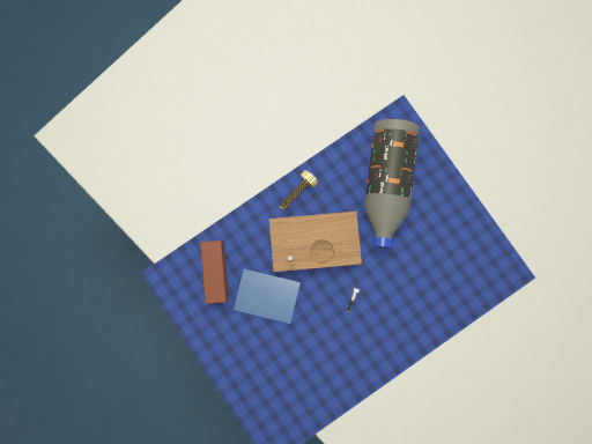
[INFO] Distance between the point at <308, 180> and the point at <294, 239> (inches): 3.7 inches
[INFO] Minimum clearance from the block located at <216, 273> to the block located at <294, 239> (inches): 3.0 inches
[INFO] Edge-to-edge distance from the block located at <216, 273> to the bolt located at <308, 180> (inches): 4.1 inches
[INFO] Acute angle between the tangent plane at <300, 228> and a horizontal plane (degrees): 0°
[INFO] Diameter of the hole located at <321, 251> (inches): 1.5 inches
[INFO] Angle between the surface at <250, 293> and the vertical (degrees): 90°
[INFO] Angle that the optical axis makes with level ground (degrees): 85°
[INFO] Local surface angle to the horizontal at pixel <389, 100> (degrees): 2°
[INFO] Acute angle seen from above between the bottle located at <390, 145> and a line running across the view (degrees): 82°
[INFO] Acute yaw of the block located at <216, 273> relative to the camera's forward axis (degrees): 7°
